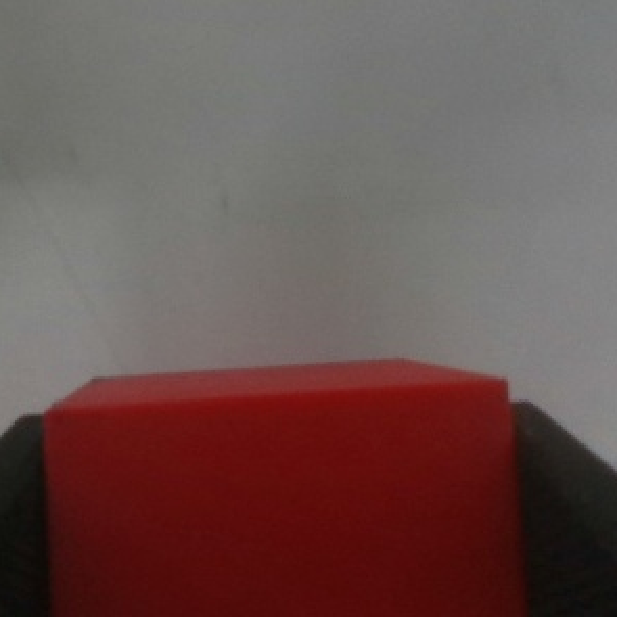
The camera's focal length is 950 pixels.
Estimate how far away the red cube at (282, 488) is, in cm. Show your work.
Real size ≈ 5.2 cm
Opposite edges: (49, 488), (515, 488)
Size in the image = 515 − 49 = 466 px
Distance = focal length × real size / size in the image = 950 × 5.2 / 466 = 10.6 cm
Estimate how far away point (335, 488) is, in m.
0.11
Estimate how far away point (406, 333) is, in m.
0.19
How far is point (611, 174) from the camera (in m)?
0.20
